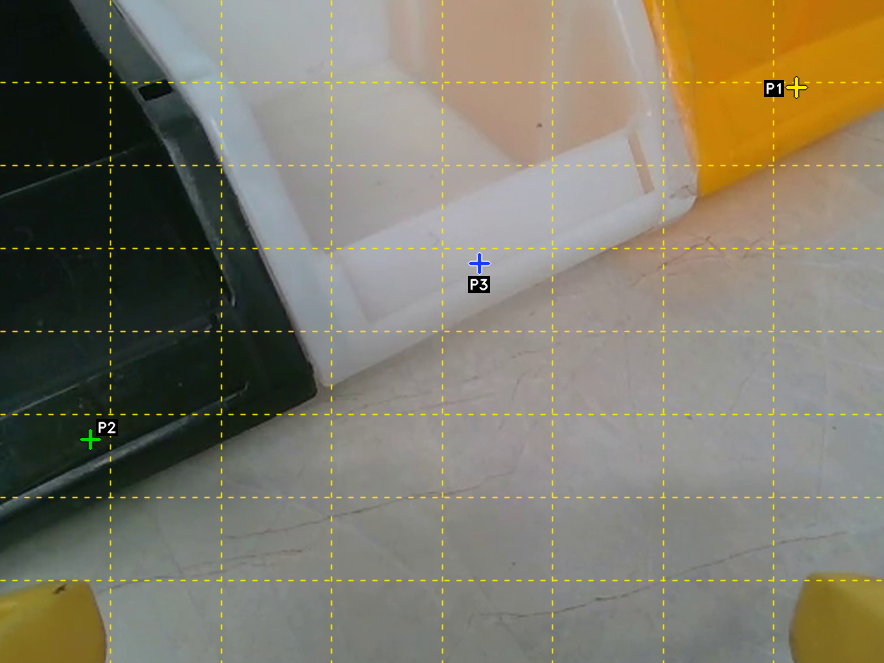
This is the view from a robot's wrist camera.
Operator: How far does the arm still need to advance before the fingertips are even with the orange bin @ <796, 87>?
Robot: ~159 millimeters
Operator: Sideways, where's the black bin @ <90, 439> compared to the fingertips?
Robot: left by 77 millimeters
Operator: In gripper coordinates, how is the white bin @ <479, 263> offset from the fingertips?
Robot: right by 9 millimeters; up by 15 millimeters; forward by 101 millimeters
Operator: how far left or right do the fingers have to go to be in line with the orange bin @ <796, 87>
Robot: right by 109 millimeters
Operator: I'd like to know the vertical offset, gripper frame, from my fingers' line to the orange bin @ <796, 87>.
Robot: up by 53 millimeters
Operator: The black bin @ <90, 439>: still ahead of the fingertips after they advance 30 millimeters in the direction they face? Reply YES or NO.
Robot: YES
